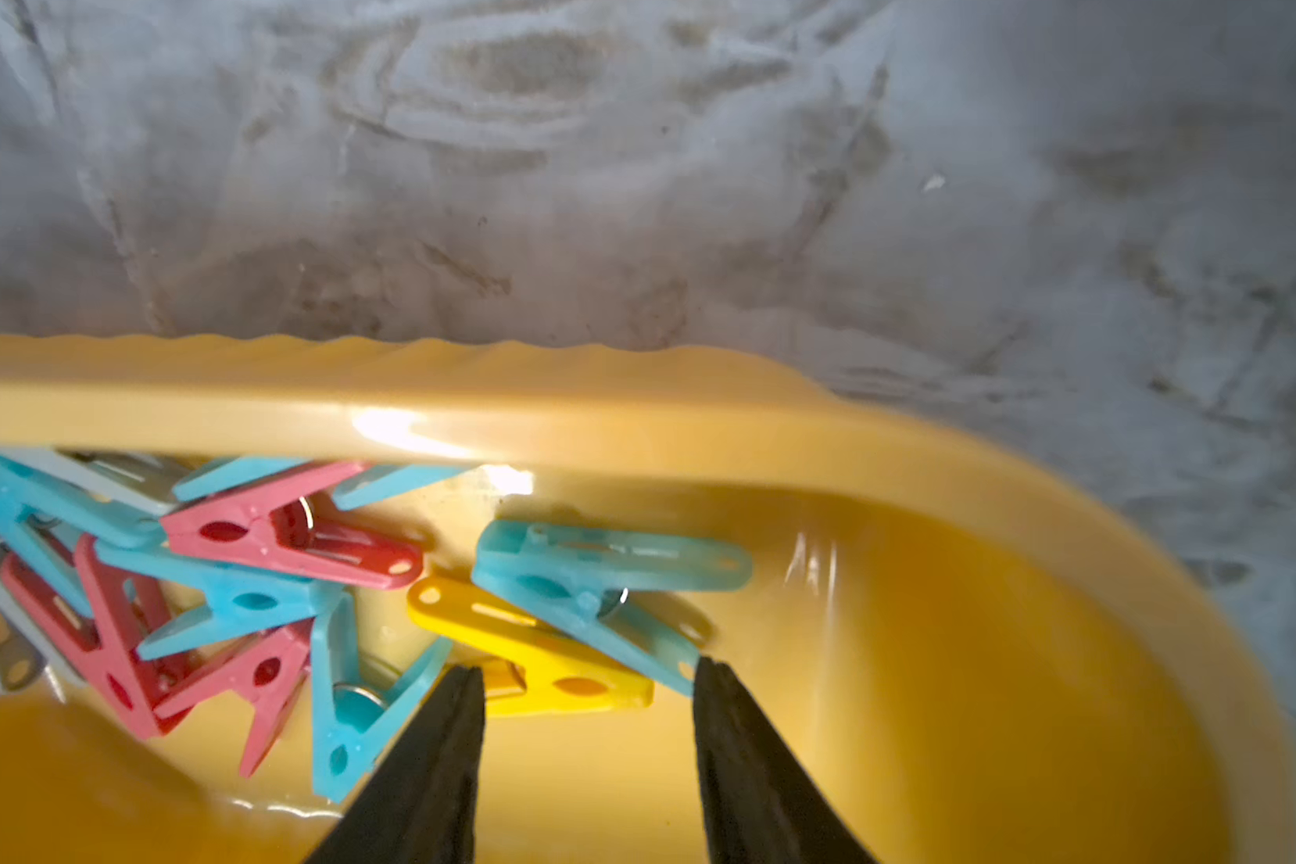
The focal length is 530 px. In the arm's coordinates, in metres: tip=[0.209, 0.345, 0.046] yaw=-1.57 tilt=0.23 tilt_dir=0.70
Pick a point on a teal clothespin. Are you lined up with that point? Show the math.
Teal clothespin: pixel (606, 568)
Going straight down, the gripper lands at: (607, 621)
Error right in the picture ≈ 0.000 m
Error up in the picture ≈ 0.013 m
Picture right, in the arm's axes = (cos(yaw), sin(yaw)) = (cos(-1.57), sin(-1.57)) = (0.001, -1.000)
Picture up, in the arm's axes = (-sin(yaw), cos(yaw)) = (1.000, 0.001)
Move = error right × picture right + error up × picture up = 0.000 × (0.001, -1.000) + 0.013 × (1.000, 0.001) = (0.013, 0.000) m
Goal = tip + move = (0.209, 0.345) + (0.013, 0.000) = (0.222, 0.345) m
Distance to move = √(0.013² + 0.000²) = 0.013 m
Lined up (within 0.02 m)? 0.013 < 0.02, so yes
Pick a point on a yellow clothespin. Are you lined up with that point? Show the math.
Yellow clothespin: pixel (549, 663)
Going straight down, the gripper lands at: (607, 621)
Error right in the picture ≈ -0.013 m
Error up in the picture ≈ -0.012 m
Picture right, in the arm's axes = (cos(yaw), sin(yaw)) = (cos(-1.57), sin(-1.57)) = (0.001, -1.000)
Picture up, in the arm's axes = (-sin(yaw), cos(yaw)) = (1.000, 0.001)
Move = error right × picture right + error up × picture up = -0.013 × (0.001, -1.000) + (-0.012) × (1.000, 0.001) = (-0.012, 0.013) m
Goal = tip + move = (0.209, 0.345) + (-0.012, 0.013) = (0.197, 0.358) m
Distance to move = √((-0.012)² + 0.013²) = 0.018 m
Lined up (within 0.02 m)? 0.018 < 0.02, so yes
